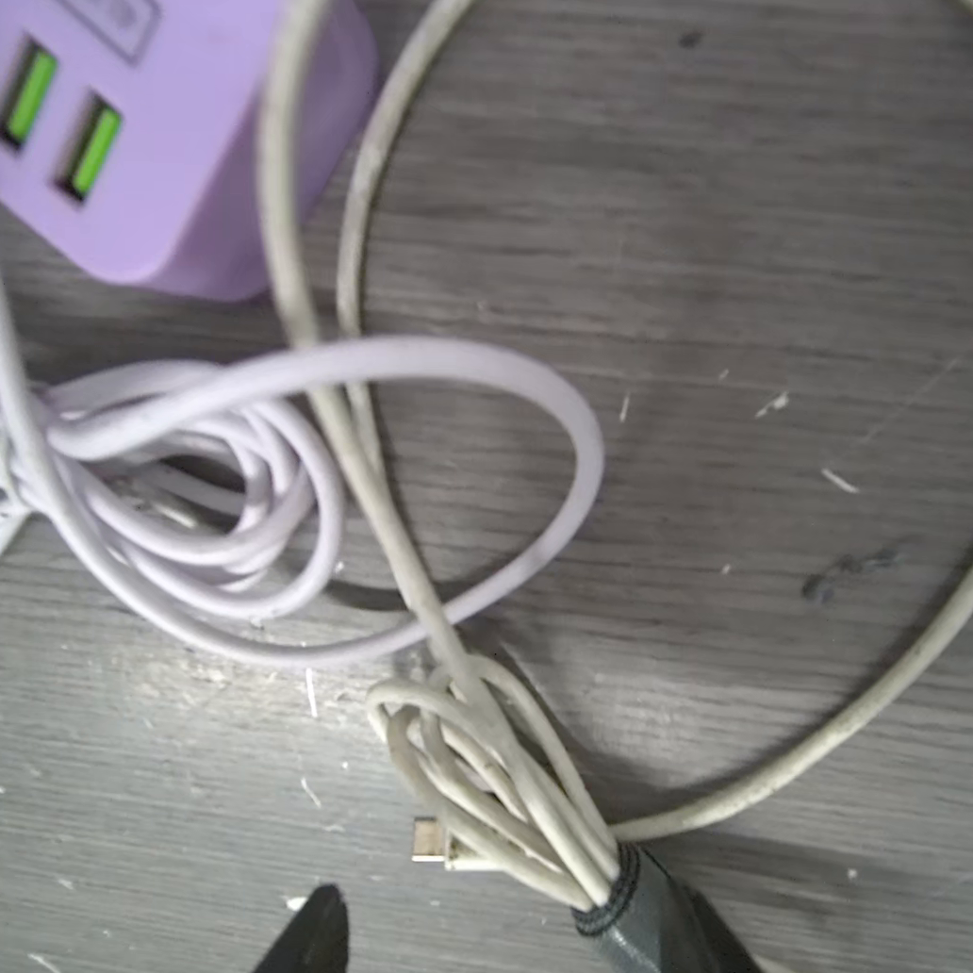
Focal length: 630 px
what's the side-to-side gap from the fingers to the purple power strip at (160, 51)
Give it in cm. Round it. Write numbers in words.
Left: four centimetres.

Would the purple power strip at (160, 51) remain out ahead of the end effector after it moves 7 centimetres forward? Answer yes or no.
No.

